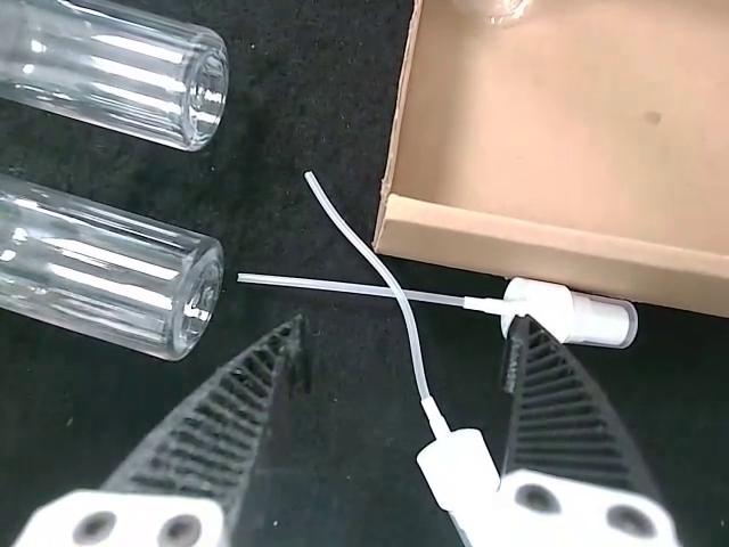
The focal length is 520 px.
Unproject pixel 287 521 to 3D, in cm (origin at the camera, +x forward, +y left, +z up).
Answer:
(17.8, 2.4, -8.7)

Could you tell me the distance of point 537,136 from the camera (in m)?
0.21

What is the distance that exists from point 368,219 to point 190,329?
7.6 cm

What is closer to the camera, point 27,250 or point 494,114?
point 27,250

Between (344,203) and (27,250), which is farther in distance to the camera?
(344,203)

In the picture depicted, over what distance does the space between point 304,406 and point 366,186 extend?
86mm

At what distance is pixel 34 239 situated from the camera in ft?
0.53

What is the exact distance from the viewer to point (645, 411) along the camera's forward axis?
0.627 ft

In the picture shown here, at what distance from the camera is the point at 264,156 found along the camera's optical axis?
0.20 metres

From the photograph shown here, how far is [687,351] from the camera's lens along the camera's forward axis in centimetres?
19.5

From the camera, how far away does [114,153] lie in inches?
7.86

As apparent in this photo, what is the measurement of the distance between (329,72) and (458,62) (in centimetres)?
5.3

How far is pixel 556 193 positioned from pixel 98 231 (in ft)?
0.54

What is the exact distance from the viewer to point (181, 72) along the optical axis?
167 mm

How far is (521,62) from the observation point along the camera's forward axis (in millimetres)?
212

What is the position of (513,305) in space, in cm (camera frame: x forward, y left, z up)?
(18.2, -5.5, -1.4)

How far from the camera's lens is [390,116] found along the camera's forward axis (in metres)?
0.21

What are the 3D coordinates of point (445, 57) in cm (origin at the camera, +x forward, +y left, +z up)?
(21.2, -3.6, 8.5)

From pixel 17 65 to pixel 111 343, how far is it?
97 mm

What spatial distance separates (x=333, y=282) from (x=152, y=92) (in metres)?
0.09
